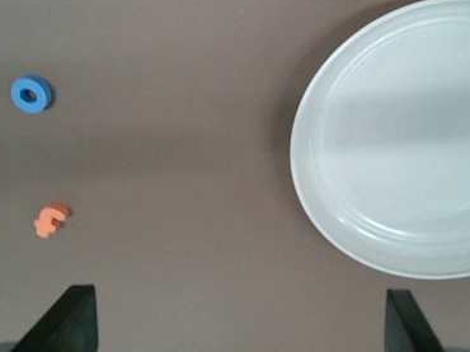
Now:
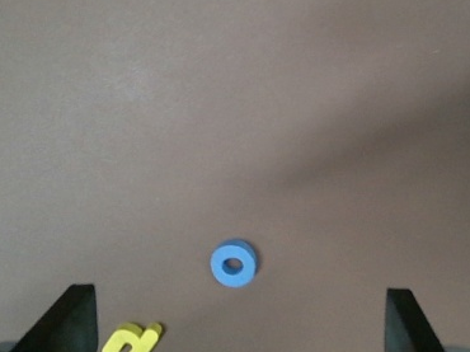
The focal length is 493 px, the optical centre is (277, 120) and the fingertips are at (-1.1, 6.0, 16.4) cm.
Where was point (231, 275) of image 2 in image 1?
[26, 102]
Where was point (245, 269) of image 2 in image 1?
[38, 102]
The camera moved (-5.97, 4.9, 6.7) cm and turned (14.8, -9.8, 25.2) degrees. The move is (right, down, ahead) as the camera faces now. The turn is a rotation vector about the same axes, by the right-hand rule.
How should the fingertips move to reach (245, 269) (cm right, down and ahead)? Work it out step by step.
Match in image 1: (38, 102)
Lens distortion: small
Without the rotation = (38, 102) rotated by (-14.8, 9.8, -25.2) degrees = (166, 310)
Parallax in x = 166 - 245 = -79 px
Pixels from centre = 166 - 277 = -111 px
Depth = (focal length * move right - pixels from centre * move ahead) / parallax = (493 * (-5.97) - (-111) * 6.7) / (-79) = (-2943.21 - (-743.7)) / (-79) = -2199.51 / (-79) = 27.8 cm
Right of the camera = (x - centre x) * depth / focal length = (245 - 277) * 27.8 / 493 = -1.8 cm
Down from the camera = (y - centre y) * depth / focal length = (269 - 120) * 27.8 / 493 = 8.4 cm
Offset = (right, down, depth) - fingertips = (-1.8, 8.4, 27.8) - (-1.1, 6.0, 16.4) = (-0.7, 2.4, 11.4) cm
Between the fingers? no
